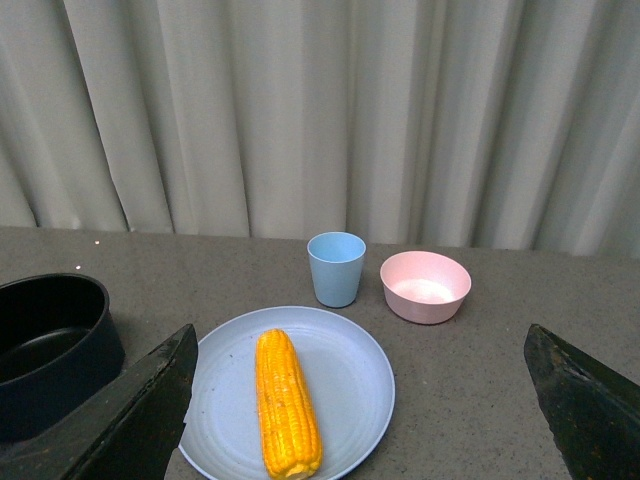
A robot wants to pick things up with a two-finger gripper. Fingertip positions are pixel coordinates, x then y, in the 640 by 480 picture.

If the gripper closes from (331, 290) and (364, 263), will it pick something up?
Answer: Yes

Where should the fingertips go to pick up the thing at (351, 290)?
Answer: [[303, 276], [370, 276]]

